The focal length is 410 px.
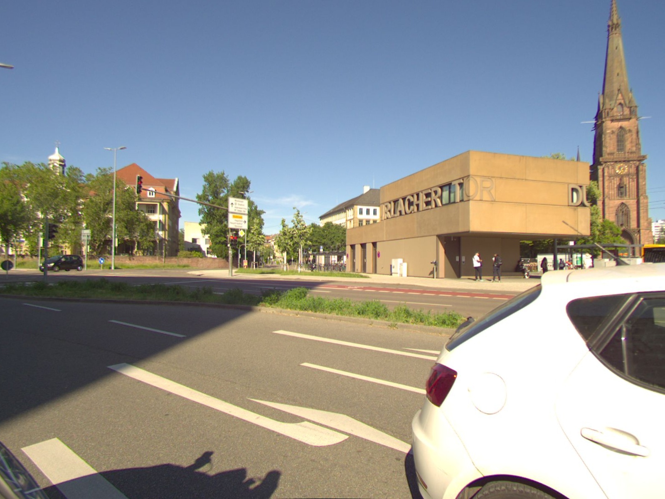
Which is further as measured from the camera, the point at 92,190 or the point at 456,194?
the point at 92,190

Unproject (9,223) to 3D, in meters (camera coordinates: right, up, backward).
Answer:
(-46.95, 3.60, -59.78)

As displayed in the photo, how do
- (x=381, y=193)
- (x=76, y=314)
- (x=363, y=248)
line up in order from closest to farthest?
(x=76, y=314), (x=381, y=193), (x=363, y=248)

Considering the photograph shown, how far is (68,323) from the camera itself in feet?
29.9

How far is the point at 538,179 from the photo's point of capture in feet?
84.6

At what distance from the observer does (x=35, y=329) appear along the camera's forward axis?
8242 mm

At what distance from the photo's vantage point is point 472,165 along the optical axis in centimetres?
2437

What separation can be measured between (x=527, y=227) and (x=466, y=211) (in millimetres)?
4242

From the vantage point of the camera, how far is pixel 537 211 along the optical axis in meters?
25.7

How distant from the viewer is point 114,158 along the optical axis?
42540 mm

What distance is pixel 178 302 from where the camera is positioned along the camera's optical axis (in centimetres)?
1203

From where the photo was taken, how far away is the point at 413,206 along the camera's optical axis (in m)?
30.6

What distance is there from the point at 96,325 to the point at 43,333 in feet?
3.42

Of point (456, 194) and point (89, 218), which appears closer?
point (456, 194)

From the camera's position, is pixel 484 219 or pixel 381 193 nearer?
pixel 484 219

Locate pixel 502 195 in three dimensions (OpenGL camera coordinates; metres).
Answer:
(10.16, 3.13, -24.89)

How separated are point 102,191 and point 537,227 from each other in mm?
75190

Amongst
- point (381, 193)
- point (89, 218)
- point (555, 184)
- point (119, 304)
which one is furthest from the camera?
point (89, 218)

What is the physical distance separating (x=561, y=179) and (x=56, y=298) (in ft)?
90.0

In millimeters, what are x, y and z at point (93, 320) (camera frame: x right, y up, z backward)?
(-5437, -1580, -9402)

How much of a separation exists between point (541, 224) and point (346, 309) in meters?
20.3

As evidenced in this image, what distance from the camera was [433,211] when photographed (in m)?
28.1

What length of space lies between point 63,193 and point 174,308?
79283 millimetres
